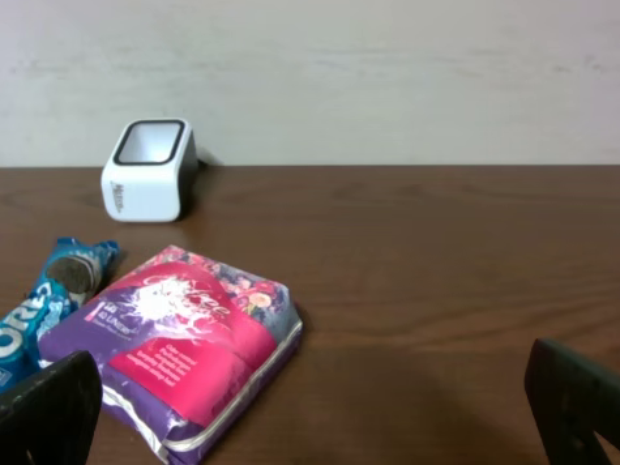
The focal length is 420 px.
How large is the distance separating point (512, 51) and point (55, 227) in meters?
0.583

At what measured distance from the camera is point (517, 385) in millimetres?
284

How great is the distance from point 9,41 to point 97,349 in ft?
1.658

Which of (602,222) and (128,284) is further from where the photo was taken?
(602,222)

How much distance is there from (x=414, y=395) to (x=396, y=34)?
42.0 centimetres

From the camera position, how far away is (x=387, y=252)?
1.375ft

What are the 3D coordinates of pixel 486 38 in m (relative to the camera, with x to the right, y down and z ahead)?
(0.214, -0.235, 0.511)

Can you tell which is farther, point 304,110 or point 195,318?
point 304,110

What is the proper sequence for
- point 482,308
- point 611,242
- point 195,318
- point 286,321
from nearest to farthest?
point 195,318 → point 286,321 → point 482,308 → point 611,242

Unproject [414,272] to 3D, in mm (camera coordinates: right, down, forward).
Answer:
(96, 37, 391)

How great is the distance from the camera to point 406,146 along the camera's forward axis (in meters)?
0.588

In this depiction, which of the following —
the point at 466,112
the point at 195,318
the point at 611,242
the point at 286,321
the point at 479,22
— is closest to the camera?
the point at 195,318

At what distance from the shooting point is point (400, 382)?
290 millimetres

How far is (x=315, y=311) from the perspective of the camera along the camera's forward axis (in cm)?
35.0

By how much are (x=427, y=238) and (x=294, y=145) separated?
0.808 ft

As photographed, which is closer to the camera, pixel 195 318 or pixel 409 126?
pixel 195 318

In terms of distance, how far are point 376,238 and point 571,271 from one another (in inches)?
7.11

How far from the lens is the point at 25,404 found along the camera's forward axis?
0.231 feet

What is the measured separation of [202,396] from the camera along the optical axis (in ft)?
0.742

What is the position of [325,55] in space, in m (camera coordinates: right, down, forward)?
(0.020, -0.222, 0.530)

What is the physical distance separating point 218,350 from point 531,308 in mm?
255

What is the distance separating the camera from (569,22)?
1.635 ft

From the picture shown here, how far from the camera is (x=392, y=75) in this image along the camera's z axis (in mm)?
538
